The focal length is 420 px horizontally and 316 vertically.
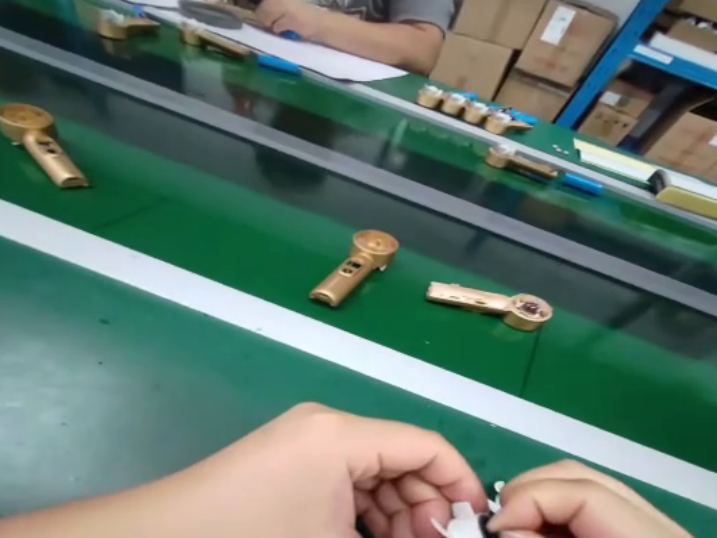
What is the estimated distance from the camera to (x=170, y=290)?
316 millimetres

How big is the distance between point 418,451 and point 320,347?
17.6 centimetres

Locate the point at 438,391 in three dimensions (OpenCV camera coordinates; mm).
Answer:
(58, 117, 284)

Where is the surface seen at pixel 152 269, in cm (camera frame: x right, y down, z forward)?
(-15.4, 0.4, 33.1)

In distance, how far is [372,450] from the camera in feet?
0.418

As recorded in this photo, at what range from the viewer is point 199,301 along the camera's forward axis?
31.4cm

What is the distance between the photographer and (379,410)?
0.268 meters

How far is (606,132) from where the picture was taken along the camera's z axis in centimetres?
223.2

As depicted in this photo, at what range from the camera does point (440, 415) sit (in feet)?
0.886

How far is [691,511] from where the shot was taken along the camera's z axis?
23.9cm

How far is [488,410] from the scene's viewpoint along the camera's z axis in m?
0.279

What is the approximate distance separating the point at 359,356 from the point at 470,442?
0.371 feet

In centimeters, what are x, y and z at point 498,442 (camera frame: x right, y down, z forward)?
(9.8, 15.8, 25.9)

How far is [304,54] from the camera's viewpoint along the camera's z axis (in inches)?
39.02
